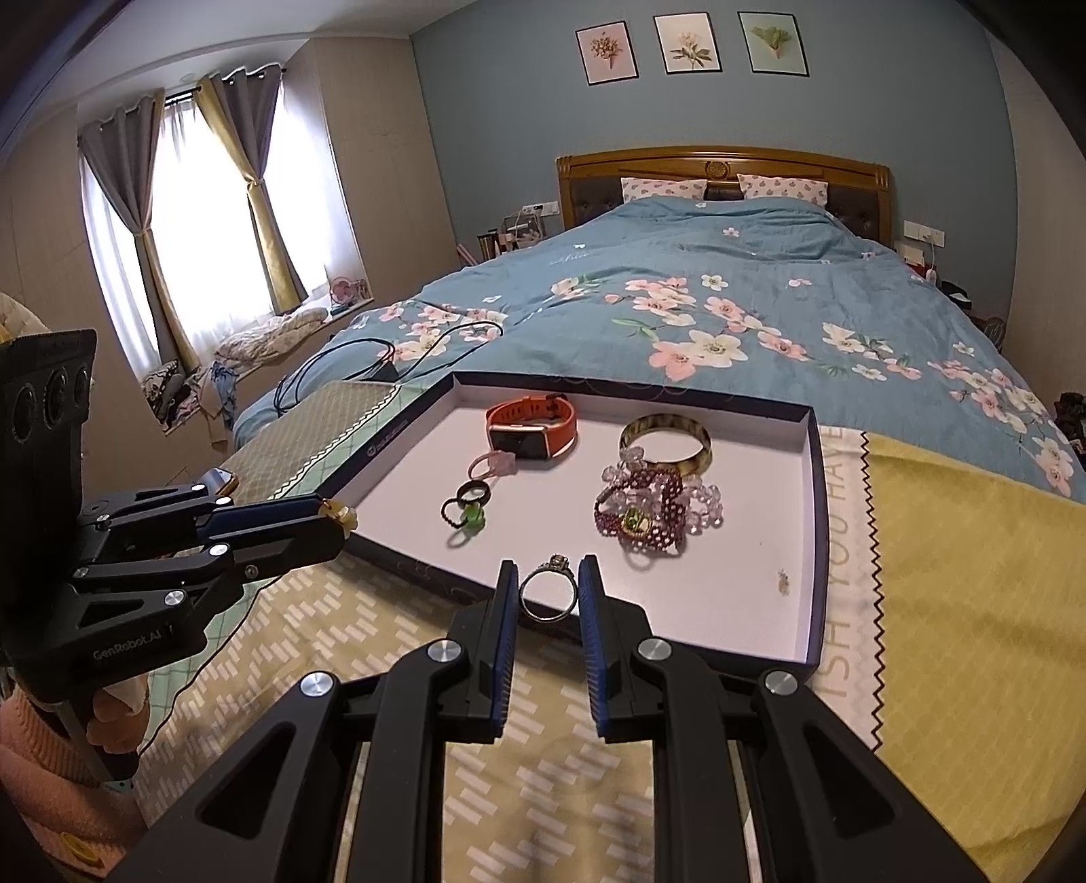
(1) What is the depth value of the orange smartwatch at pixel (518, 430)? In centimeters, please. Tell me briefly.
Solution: The distance between the lens and the orange smartwatch at pixel (518, 430) is 27.8 centimeters.
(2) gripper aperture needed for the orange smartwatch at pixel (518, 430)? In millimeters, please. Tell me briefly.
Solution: The real width of the orange smartwatch at pixel (518, 430) is roughly 61 millimeters.
